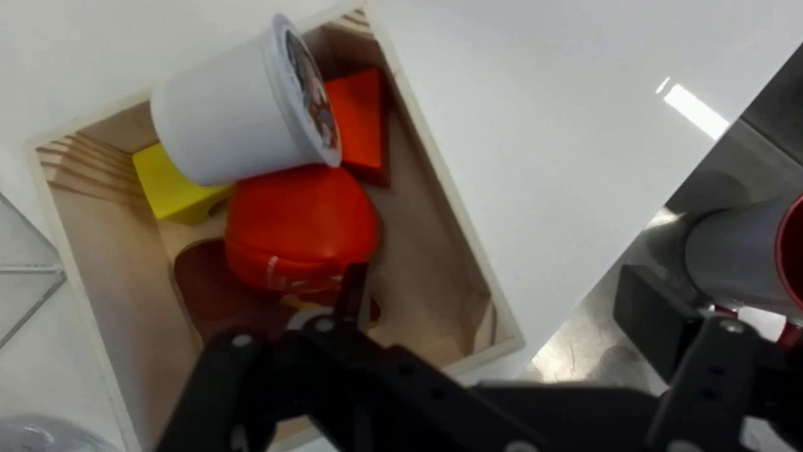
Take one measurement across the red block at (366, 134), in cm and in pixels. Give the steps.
Real span: about 4.8 cm
Edge pixels: (353, 73), (378, 186)
Span in the image = sqrt((378 - 353)^2 + (186 - 73)^2) = 116 px
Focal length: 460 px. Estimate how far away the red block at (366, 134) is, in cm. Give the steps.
Distance = focal length * real span / span in the image = 460 * 4.8 / 116 = 19.0 cm
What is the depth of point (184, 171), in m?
0.147
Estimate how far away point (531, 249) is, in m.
0.212
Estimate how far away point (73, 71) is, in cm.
22.7
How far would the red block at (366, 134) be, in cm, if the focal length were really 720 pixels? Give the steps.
Distance = focal length * real span / span in the image = 720 * 4.8 / 116 = 29.8 cm
